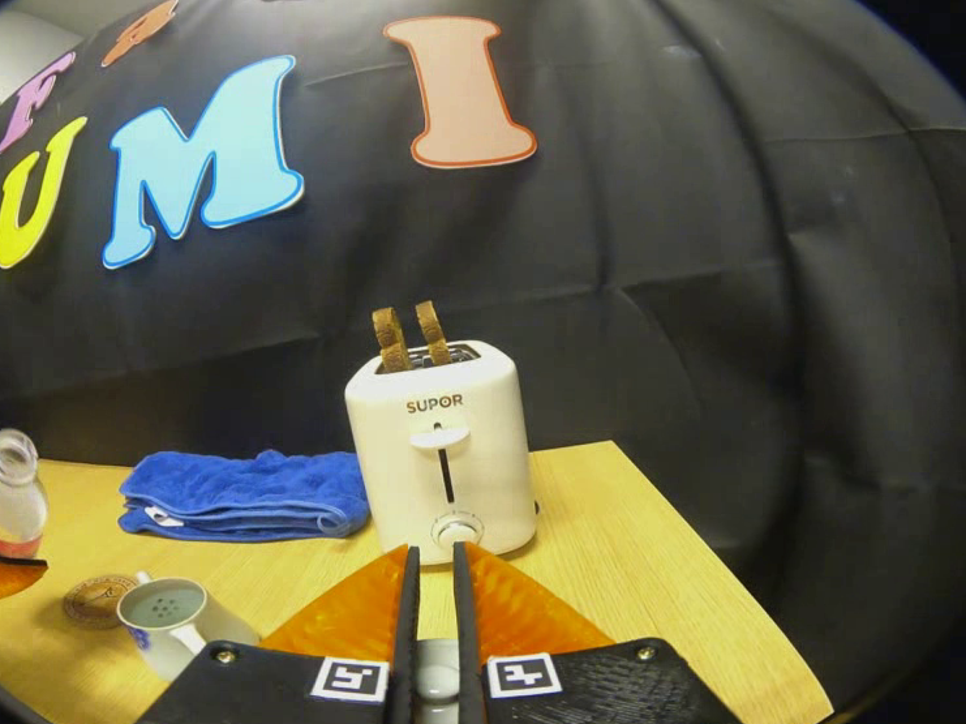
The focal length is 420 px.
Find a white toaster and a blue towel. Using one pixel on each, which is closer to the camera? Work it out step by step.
White toaster: pixel (437, 424), depth ≈ 25.8 cm
Blue towel: pixel (275, 496), depth ≈ 37.2 cm
Depths: 25.8 < 37.2
Answer: white toaster
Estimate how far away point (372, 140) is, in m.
0.44
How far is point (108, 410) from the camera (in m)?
0.52
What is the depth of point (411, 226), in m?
0.47
